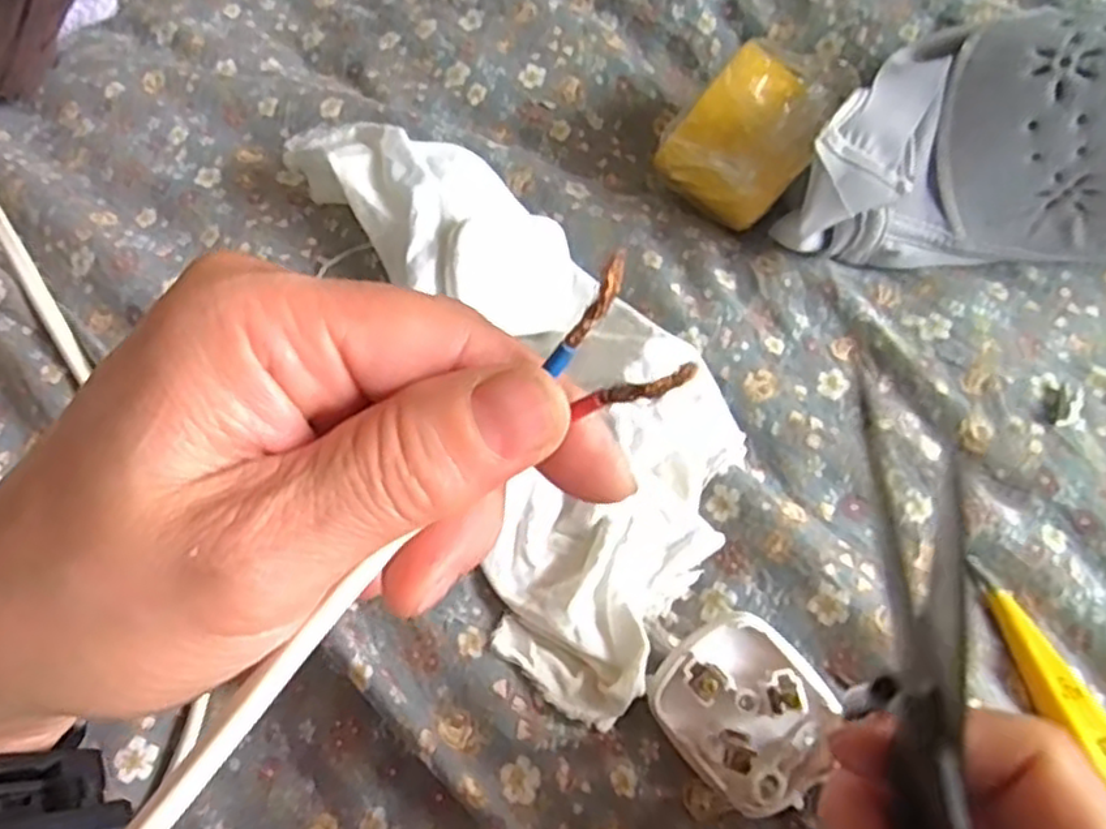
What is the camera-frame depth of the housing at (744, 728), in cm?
24.5
